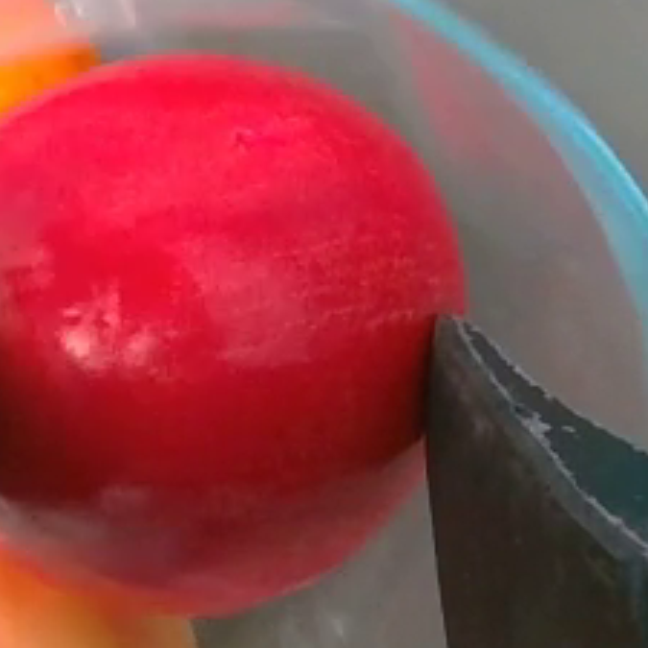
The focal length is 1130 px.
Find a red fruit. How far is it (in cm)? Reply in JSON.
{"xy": [191, 266], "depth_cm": 12.9}
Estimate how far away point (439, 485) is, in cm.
13.6
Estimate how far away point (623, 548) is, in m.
0.079
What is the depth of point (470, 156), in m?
0.228
